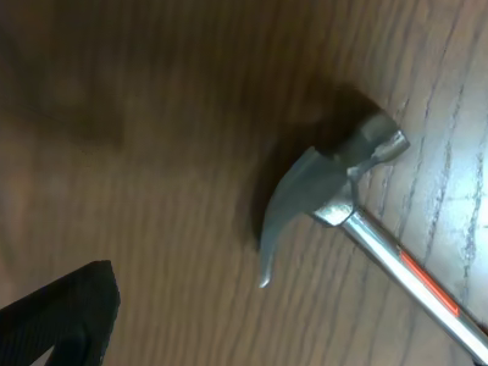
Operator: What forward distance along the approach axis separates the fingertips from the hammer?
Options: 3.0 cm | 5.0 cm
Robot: 3.0 cm
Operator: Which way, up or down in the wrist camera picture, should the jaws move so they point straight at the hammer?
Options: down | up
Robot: up
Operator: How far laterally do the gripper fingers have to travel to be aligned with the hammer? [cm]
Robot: right by 0.4 cm
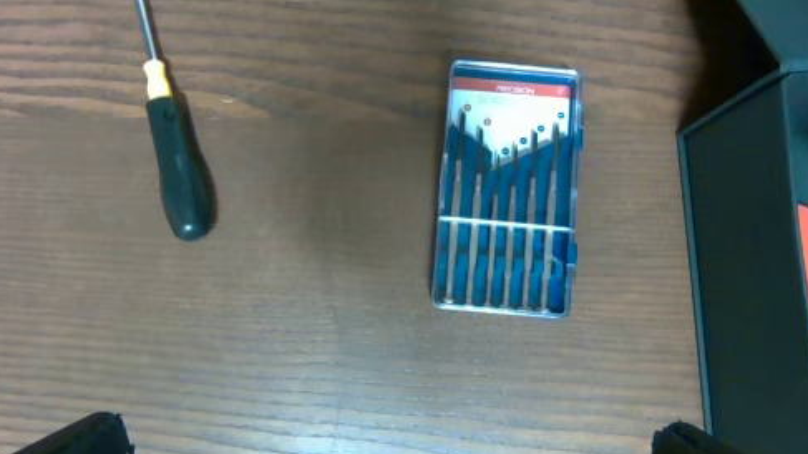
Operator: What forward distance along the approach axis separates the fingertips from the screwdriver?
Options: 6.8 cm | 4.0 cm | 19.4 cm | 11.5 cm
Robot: 19.4 cm
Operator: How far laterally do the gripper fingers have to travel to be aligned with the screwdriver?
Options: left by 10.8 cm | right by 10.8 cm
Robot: left by 10.8 cm
